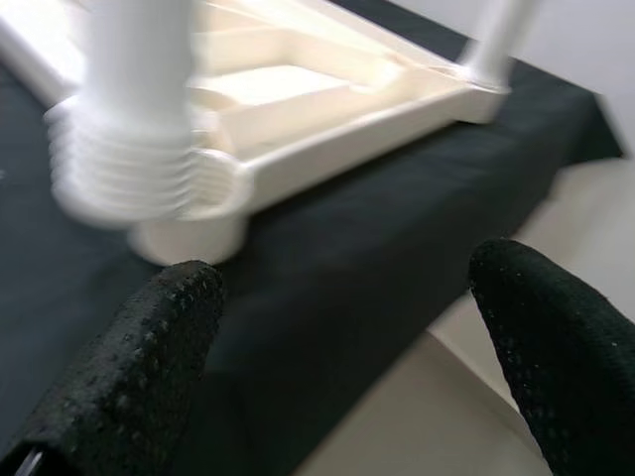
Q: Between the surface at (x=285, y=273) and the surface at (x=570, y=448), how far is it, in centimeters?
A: 15.0 cm.
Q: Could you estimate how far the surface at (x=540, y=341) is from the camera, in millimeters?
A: 74 mm.
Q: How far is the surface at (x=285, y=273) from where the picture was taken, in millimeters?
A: 203 mm.
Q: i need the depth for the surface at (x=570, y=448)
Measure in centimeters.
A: 6.7 cm.
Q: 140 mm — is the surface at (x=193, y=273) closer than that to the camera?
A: Yes.
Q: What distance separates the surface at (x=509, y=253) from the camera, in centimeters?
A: 8.8 cm.
